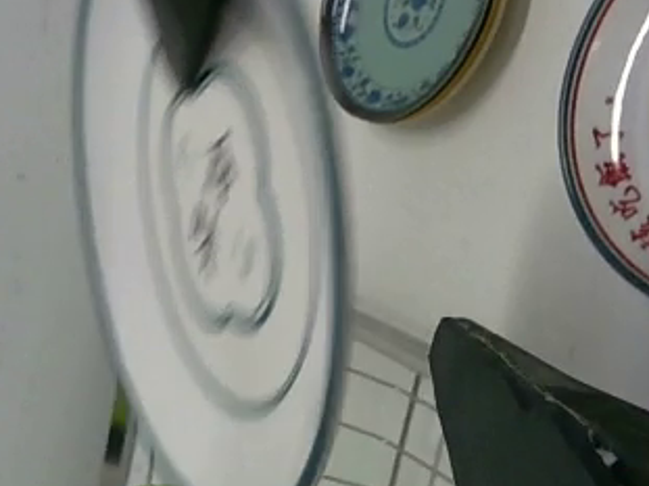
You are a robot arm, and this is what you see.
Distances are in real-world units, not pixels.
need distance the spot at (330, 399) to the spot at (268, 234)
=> 4.7 cm
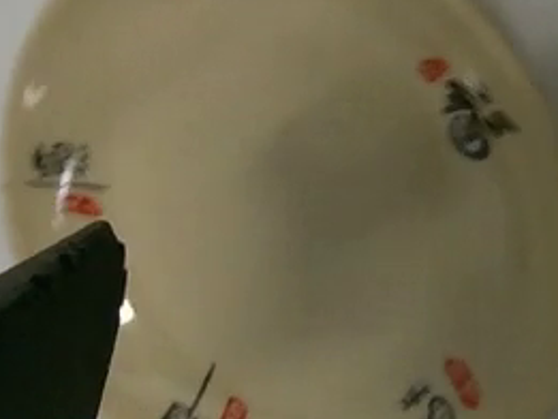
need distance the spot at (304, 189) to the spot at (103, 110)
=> 5.8 cm
